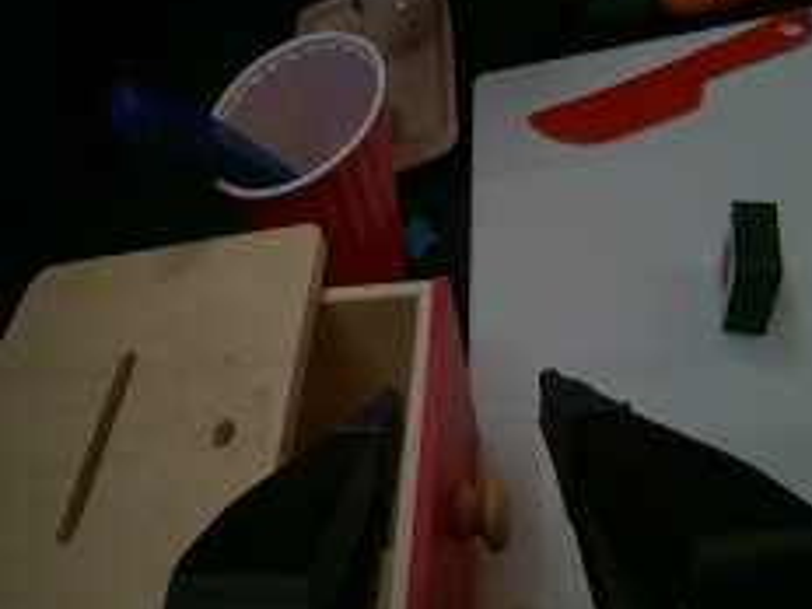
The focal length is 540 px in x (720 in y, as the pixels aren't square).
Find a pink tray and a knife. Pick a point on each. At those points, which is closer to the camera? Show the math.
Pink tray: at (414, 43), depth ≈ 43.9 cm
Knife: at (666, 92), depth ≈ 34.8 cm
Depths: 34.8 < 43.9
Closer: knife
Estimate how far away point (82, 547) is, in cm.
17.1
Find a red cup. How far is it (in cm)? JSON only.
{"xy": [313, 103], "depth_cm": 30.1}
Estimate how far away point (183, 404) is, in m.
0.19
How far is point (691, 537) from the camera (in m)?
0.07
